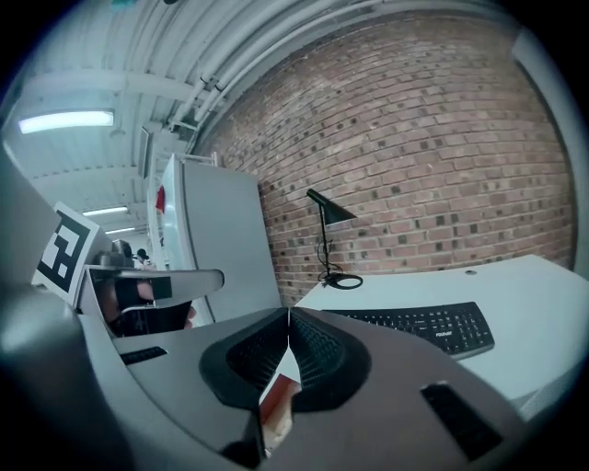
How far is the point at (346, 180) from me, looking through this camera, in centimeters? Roughly 65.8 centimeters from the viewpoint.
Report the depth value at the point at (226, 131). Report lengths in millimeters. The camera is 1136 millimeters from the point at (226, 131).
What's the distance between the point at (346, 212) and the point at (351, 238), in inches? Just about 7.7 inches.
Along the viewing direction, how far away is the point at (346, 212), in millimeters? Around 554 millimeters.
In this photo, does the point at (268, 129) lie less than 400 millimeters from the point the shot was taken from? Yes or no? No
